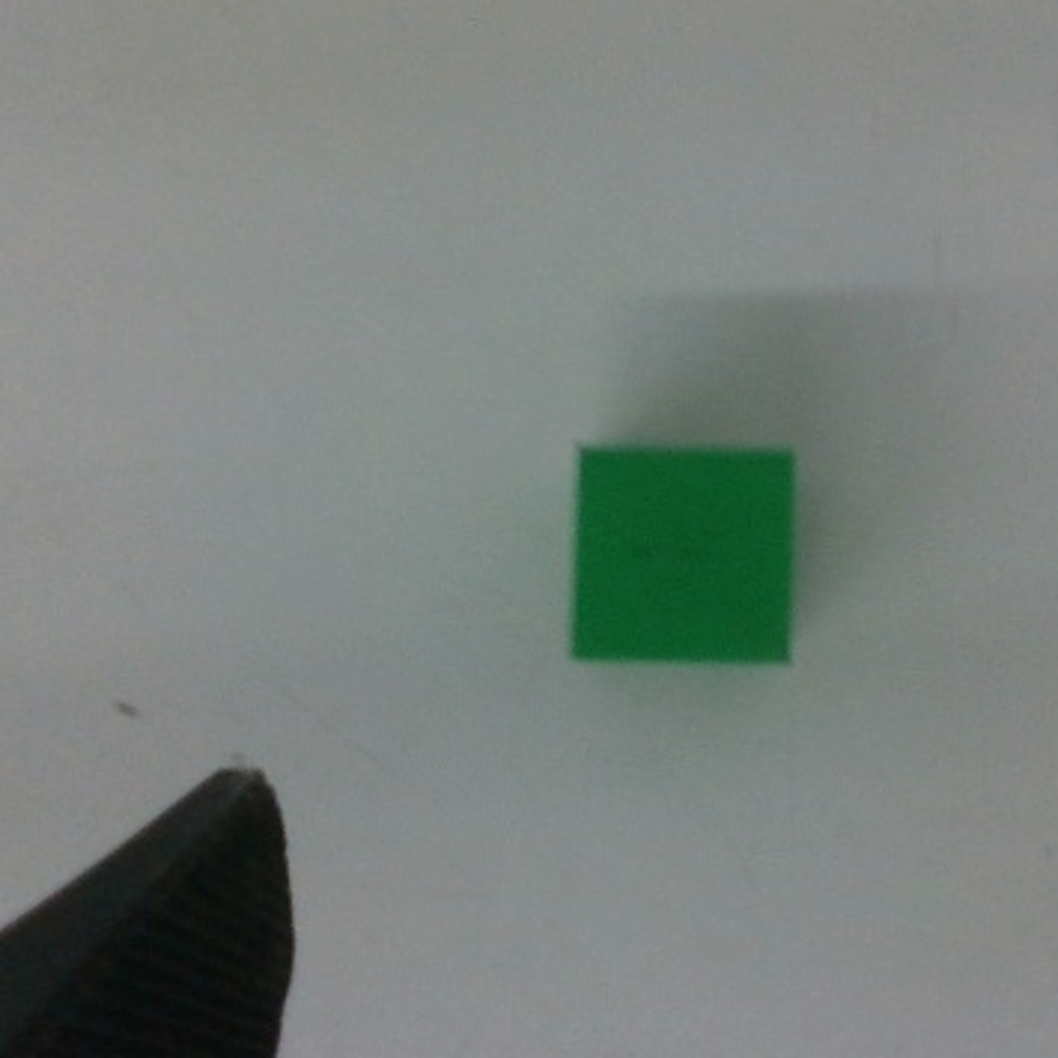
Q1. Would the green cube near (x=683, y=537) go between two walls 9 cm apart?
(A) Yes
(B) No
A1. (A)

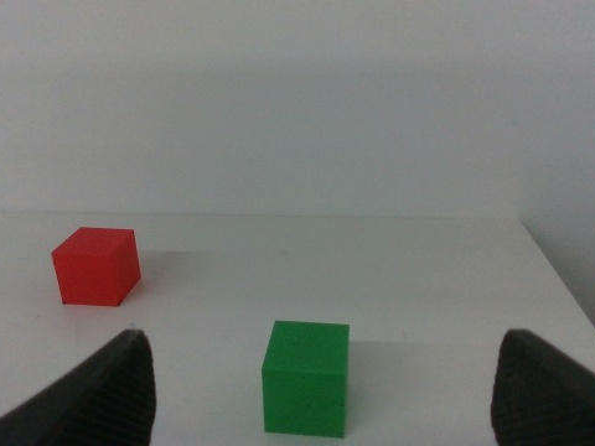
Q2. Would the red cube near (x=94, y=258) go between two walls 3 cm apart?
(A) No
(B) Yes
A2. (A)

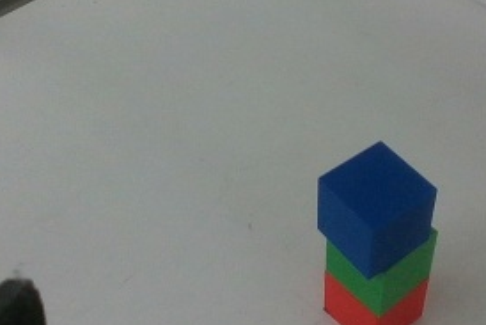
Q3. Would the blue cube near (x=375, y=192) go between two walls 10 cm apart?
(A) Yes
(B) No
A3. (A)

